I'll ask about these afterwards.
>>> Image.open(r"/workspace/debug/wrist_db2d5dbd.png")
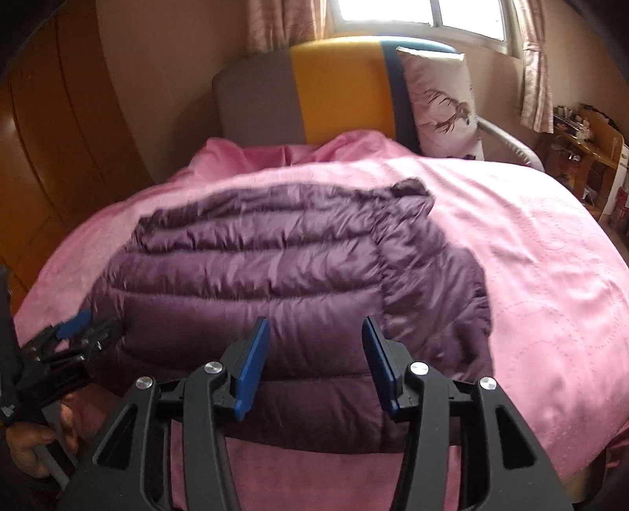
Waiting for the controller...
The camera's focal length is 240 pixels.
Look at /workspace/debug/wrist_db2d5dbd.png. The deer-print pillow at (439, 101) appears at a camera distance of 69.3 centimeters.
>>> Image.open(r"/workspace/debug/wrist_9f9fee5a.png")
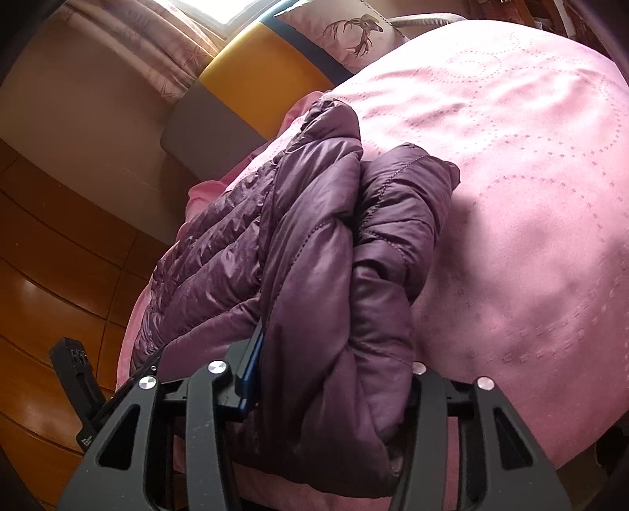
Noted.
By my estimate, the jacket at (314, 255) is 8.8 centimeters from the camera.
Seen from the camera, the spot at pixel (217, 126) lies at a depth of 88.5 centimeters.
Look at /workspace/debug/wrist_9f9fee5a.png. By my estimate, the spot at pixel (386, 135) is 23.0 centimeters from the camera.
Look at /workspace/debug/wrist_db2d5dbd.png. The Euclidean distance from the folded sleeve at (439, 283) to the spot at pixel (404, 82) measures 98.9 centimeters.
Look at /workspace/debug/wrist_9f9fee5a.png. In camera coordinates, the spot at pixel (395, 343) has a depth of 7.7 centimeters.
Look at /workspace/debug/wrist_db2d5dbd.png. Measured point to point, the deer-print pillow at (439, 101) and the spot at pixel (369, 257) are 91.4 centimeters apart.
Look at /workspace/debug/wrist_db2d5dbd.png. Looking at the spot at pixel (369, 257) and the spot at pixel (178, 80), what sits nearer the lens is the spot at pixel (369, 257).
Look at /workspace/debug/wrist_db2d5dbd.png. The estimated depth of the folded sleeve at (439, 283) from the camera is 16.2 centimeters.
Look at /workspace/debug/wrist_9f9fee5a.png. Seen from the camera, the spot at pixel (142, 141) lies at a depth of 101.9 centimeters.
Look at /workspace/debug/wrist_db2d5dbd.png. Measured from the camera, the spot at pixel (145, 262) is 20.9 centimeters away.
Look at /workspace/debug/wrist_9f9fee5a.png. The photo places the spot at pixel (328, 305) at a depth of 8.0 centimeters.
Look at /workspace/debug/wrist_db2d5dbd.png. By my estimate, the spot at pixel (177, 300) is 17.1 centimeters from the camera.
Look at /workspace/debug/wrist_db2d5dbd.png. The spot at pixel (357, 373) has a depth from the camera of 13.9 centimeters.
